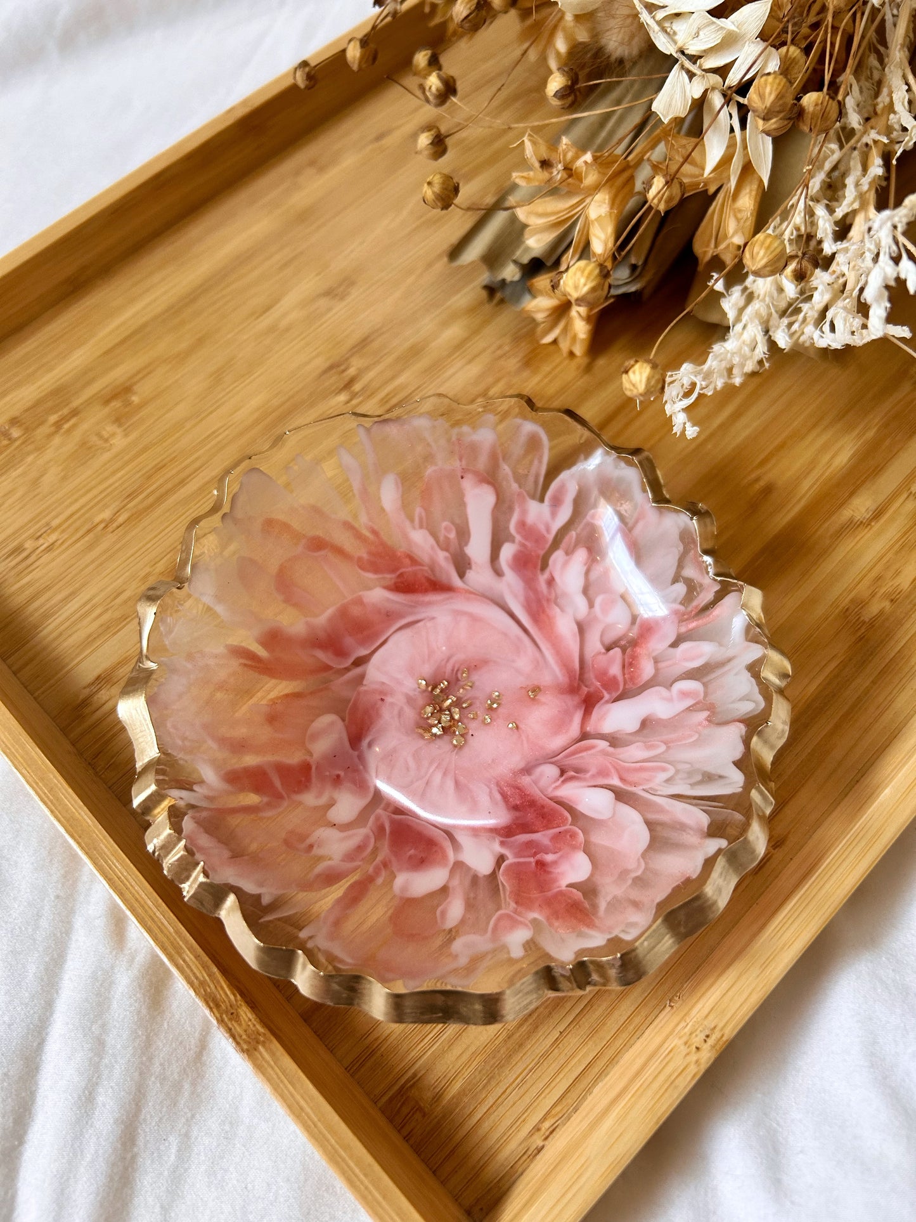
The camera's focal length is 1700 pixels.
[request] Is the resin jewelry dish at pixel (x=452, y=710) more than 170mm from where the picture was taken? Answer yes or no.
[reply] Yes.
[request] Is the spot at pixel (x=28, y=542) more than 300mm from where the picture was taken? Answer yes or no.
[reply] Yes.
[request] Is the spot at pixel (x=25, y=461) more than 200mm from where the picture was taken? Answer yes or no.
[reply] Yes.
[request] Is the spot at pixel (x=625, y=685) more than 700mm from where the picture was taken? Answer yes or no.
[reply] No.
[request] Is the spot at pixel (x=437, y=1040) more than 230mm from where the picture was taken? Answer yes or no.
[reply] Yes.
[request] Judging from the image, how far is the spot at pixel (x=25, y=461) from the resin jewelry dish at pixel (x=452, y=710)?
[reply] Approximately 11.9cm.
